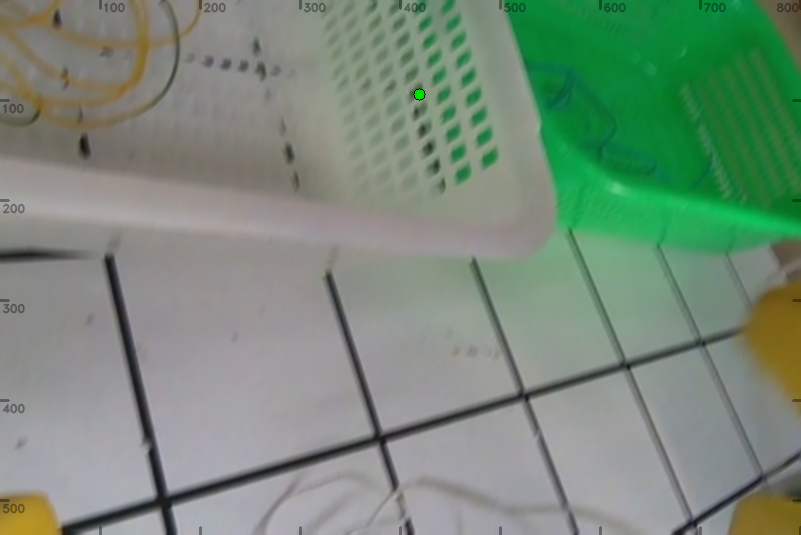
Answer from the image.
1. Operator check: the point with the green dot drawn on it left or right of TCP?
Right.
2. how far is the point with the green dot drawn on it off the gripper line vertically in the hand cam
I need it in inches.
Up 0.4 inches.
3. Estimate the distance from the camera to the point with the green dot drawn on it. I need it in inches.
Approx. 12.4 inches.
